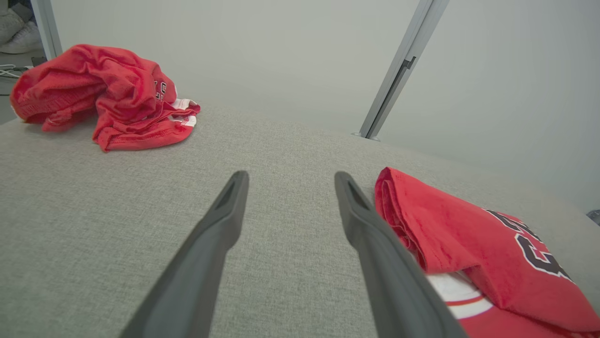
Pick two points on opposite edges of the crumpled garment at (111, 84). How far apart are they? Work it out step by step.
True size ≈ 11.1 cm
Edges: (93, 140), (123, 48)
Apparent size = √((123 − 93)² + (140 − 48)²) = 97 px
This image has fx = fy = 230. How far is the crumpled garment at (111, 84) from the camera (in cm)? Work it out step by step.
Depth = focal length × true size ÷ apparent size = 230 × 11.1 ÷ 97 = 26.3 cm
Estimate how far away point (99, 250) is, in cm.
17.3
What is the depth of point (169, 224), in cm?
20.3
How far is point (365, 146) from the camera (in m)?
0.421
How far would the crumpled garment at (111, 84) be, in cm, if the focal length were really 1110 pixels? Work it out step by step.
Depth = focal length × true size ÷ apparent size = 1110 × 11.1 ÷ 97 = 127.0 cm
